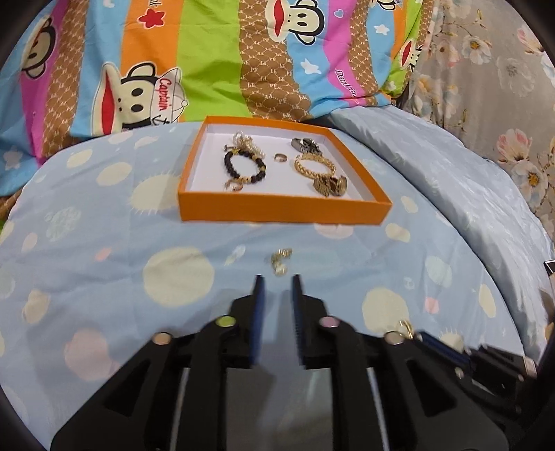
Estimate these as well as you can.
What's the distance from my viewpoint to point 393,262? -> approximately 185 mm
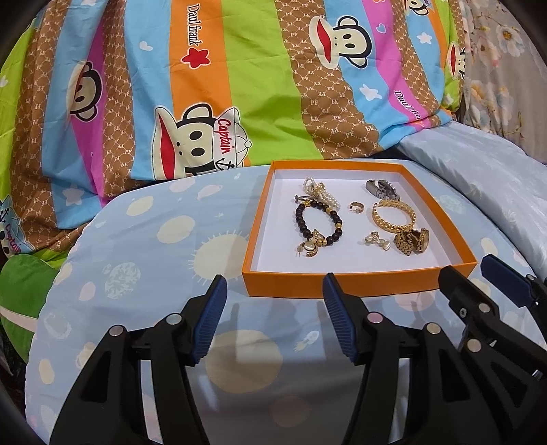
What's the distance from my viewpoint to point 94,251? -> approximately 212 mm
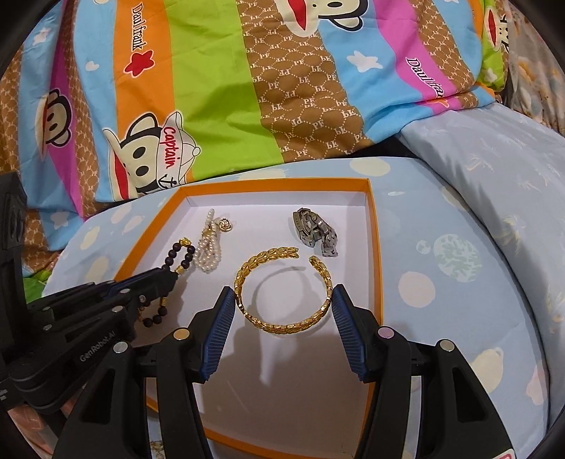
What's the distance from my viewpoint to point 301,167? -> approximately 271 mm
